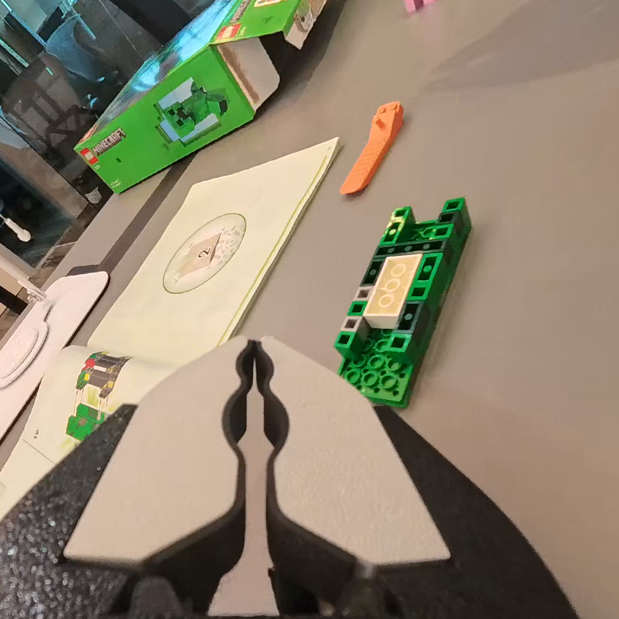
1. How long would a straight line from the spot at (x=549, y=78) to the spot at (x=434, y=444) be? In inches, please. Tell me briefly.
Measured point to point, the spot at (x=549, y=78) and the spot at (x=434, y=444) are 8 in apart.
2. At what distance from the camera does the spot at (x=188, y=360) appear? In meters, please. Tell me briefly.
The camera is separated from the spot at (x=188, y=360) by 0.25 m.
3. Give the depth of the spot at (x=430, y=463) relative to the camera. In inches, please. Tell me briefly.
From the viewpoint of this photo, the spot at (x=430, y=463) is 3 in away.
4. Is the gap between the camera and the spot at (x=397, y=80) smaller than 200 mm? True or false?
False
